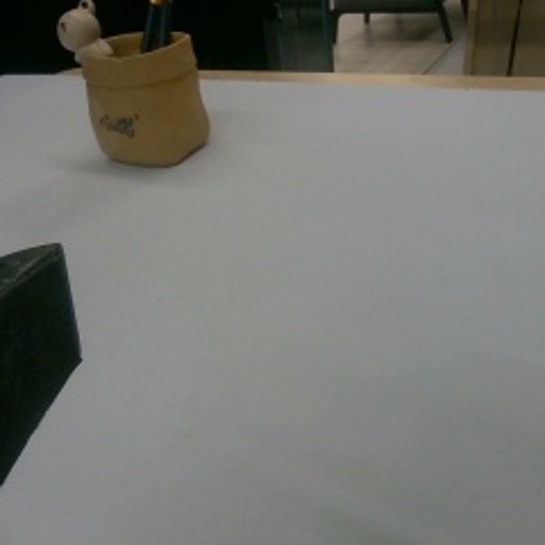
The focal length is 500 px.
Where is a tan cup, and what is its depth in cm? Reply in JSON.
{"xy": [146, 110], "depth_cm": 32.9}
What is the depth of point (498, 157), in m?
0.30
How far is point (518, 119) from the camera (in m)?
0.34
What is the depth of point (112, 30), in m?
1.45
